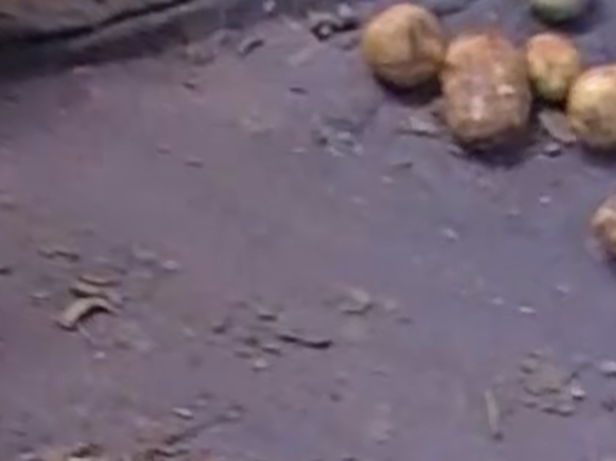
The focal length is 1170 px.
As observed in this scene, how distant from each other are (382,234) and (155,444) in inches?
7.26

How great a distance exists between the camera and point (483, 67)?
73.9 cm

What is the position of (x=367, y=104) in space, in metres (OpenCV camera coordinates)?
(0.038, -0.080, 0.745)

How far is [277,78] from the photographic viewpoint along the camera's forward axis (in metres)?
0.772

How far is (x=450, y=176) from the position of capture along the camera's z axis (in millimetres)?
727

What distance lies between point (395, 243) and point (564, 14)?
262 millimetres

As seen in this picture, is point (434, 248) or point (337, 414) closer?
point (337, 414)

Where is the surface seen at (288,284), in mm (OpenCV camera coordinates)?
(-11, 31, 673)

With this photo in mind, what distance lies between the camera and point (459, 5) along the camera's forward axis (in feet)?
2.719

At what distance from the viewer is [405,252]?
68.0 centimetres

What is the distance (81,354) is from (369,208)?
186mm

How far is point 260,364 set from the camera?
2.093 ft

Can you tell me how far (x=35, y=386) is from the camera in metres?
0.628

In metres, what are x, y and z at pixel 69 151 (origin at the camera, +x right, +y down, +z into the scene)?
(-0.146, -0.048, 0.757)

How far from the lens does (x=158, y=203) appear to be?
2.372ft

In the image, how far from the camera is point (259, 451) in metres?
0.600

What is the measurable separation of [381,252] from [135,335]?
146mm

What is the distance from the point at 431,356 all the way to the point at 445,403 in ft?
0.113

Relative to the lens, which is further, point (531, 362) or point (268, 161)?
point (268, 161)

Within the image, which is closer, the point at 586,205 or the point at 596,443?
the point at 596,443

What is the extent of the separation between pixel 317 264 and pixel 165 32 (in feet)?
0.658
